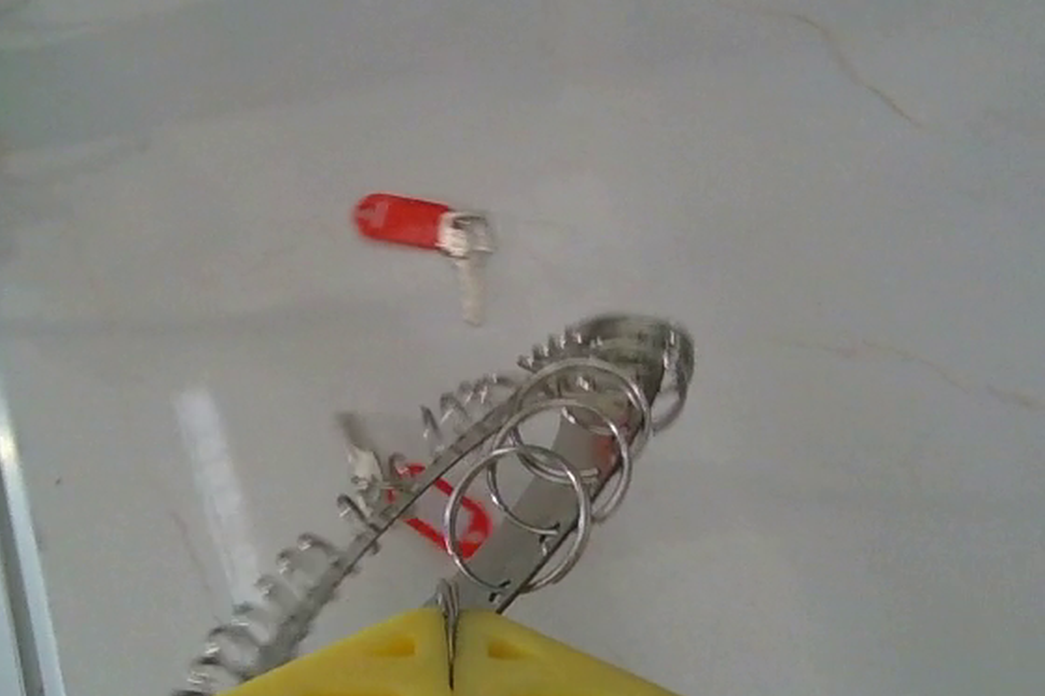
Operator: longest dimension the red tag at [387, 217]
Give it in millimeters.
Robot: ~39 mm
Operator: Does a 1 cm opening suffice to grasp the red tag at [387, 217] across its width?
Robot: No
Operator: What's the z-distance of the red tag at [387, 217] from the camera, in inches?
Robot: ~12.9 in
